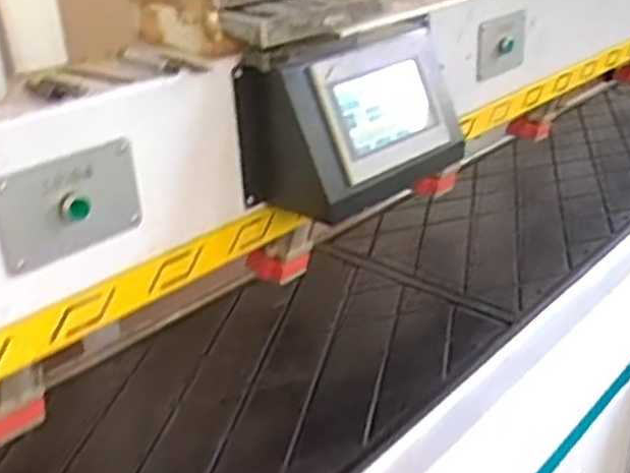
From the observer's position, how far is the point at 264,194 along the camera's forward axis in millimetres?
982

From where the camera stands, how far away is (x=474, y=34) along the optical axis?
1260mm

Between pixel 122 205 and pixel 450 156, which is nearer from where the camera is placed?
pixel 122 205

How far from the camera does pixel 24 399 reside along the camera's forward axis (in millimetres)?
959

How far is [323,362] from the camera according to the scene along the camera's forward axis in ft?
3.873

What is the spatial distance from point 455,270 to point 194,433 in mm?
574

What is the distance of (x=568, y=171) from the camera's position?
1.821 m

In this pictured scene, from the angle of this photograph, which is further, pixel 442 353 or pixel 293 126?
pixel 442 353

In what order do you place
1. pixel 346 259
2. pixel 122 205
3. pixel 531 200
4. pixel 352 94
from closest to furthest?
pixel 122 205 → pixel 352 94 → pixel 346 259 → pixel 531 200

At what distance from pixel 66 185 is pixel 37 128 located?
2.53 inches

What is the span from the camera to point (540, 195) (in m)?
1.708

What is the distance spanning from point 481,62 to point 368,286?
42.6 cm

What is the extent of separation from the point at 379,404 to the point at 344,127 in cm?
41.3

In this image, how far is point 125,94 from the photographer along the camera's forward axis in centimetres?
81.3

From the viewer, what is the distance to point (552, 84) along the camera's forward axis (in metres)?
1.552

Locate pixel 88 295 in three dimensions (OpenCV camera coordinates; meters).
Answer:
(-0.235, 0.061, 0.845)

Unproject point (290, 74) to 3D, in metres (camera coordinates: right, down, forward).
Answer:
(-0.028, -0.186, 0.909)

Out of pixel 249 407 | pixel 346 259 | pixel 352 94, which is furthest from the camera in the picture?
pixel 346 259

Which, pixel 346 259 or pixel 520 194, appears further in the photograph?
pixel 520 194

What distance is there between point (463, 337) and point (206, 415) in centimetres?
40.8

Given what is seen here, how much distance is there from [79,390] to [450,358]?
0.532 metres

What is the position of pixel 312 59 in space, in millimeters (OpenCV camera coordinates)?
(-2, -209, 933)

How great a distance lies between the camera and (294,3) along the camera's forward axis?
0.951 metres
